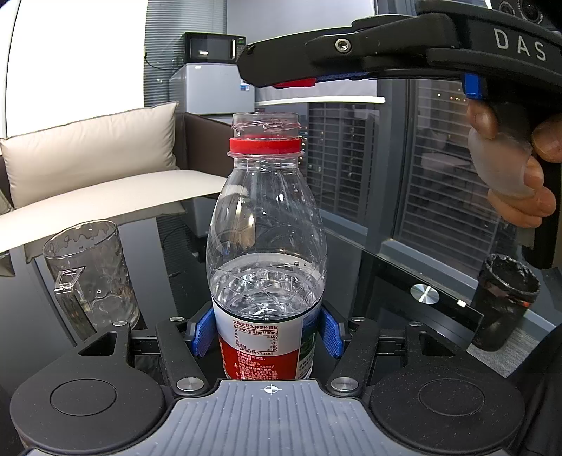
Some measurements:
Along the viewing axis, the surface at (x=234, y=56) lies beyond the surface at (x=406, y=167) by 14 inches.
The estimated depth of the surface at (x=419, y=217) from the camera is 46 inches.
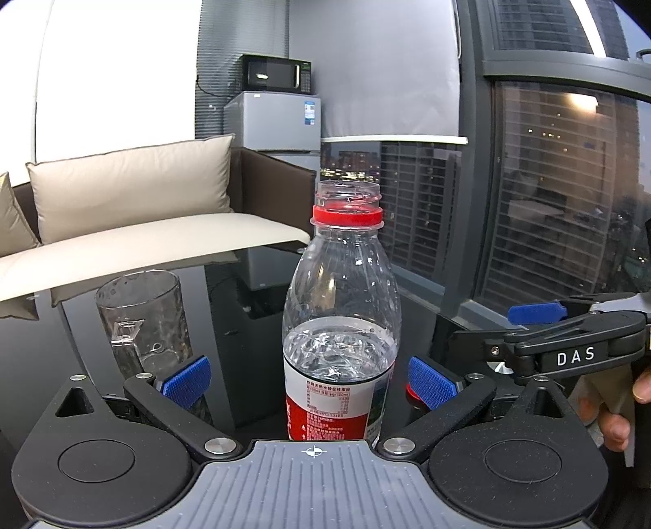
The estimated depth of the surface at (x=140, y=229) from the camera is 40 inches.
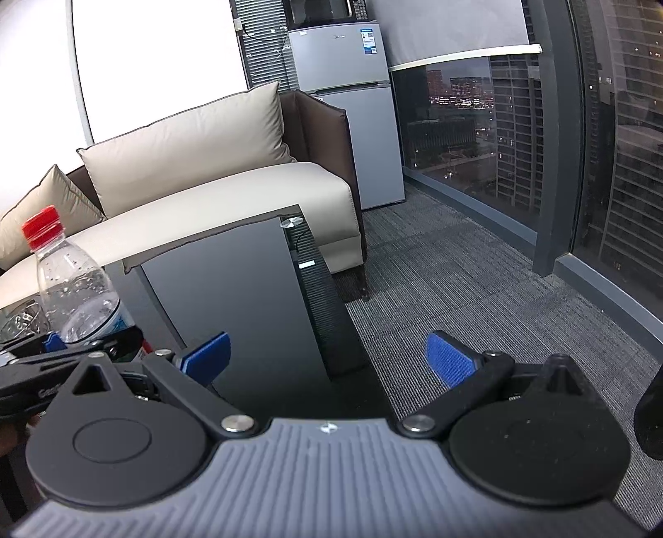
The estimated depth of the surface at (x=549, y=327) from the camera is 30 inches.
